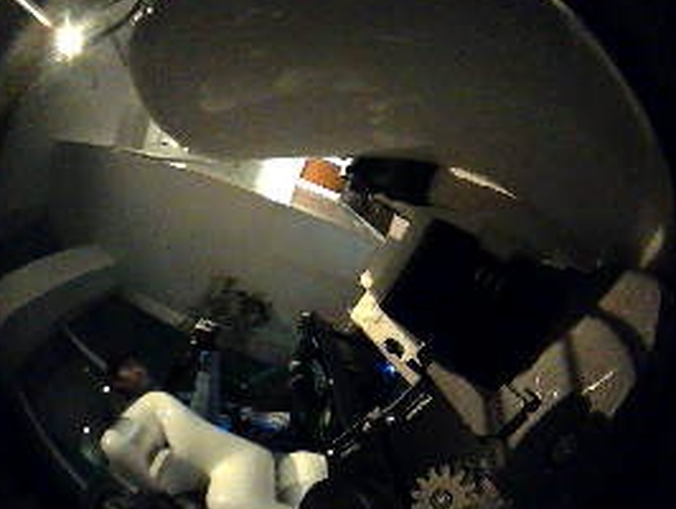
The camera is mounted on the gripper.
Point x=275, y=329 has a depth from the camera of 7.2ft.
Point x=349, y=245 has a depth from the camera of 6.6ft.
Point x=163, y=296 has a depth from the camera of 6.2ft.
